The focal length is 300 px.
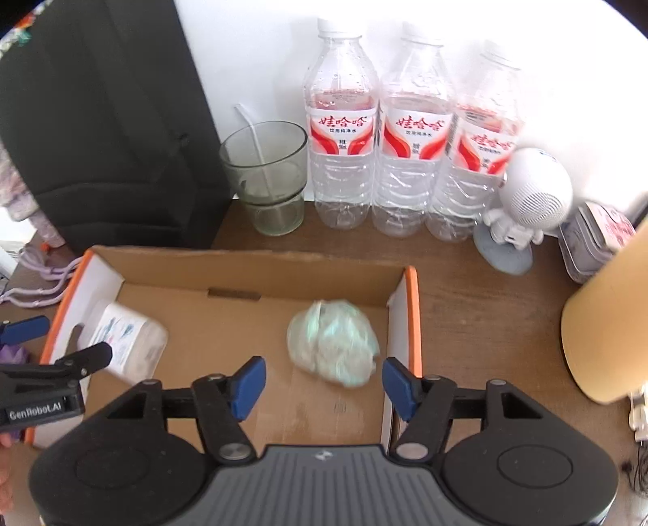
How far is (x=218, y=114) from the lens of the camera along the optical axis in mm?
267

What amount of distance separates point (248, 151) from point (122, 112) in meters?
0.14

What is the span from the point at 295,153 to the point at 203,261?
125 mm

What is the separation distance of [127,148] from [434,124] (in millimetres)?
240

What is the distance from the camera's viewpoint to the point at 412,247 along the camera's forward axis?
0.32 meters

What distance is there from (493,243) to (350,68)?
0.24 m

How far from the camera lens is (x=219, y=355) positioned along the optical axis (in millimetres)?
263

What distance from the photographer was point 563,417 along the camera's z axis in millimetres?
211

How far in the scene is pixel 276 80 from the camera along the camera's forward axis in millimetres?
229

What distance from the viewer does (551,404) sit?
0.22 m

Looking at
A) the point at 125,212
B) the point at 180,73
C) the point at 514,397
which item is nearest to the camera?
the point at 514,397

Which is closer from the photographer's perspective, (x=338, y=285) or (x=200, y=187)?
(x=338, y=285)

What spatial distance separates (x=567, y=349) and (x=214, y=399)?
327 millimetres

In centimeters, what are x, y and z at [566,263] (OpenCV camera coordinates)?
(30.9, -3.6, 29.2)

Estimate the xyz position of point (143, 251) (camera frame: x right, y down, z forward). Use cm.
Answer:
(-17.6, -3.9, 25.2)

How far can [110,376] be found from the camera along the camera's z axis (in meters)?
0.25

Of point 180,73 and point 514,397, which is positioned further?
point 180,73

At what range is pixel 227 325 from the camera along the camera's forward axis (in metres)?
0.28

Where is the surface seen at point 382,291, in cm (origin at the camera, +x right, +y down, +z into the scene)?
(4.9, 0.0, 25.6)

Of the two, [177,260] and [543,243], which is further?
[543,243]

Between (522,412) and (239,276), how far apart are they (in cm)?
24.2

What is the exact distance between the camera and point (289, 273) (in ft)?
0.82

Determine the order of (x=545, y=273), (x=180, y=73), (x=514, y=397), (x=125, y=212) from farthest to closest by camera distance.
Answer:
1. (x=545, y=273)
2. (x=125, y=212)
3. (x=180, y=73)
4. (x=514, y=397)
